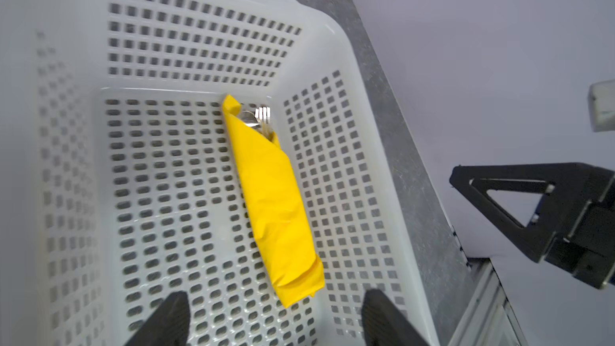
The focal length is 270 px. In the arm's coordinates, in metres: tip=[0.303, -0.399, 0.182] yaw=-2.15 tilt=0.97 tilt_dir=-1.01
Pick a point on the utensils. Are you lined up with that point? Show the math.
Utensils: at (258, 117)
Where the gripper would land if lowered vertically: (164, 287)
Offset right in the picture ≈ 0.082 m
Offset up in the picture ≈ 0.170 m
Picture right, in the arm's axes = (cos(yaw), sin(yaw)) = (cos(-2.15), sin(-2.15)) = (-0.547, -0.837)
Picture up, in the arm's axes = (-sin(yaw), cos(yaw)) = (0.837, -0.547)
Move = offset right * picture right + offset up * picture up = 0.082 * (-0.547, -0.837) + 0.170 * (0.837, -0.547) = (0.097, -0.162) m
New position = tip + move = (0.303, -0.399) + (0.097, -0.162) = (0.400, -0.561) m
Distance to move = sqrt(0.097^2 + (-0.162)^2) = 0.189 m
Lined up (within 0.02 m)? 0.189 >= 0.02, so no
